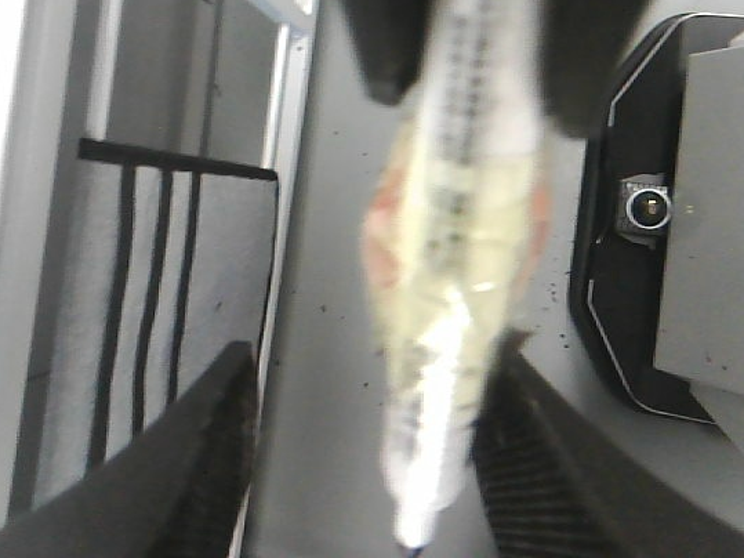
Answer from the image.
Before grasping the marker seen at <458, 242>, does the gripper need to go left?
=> no
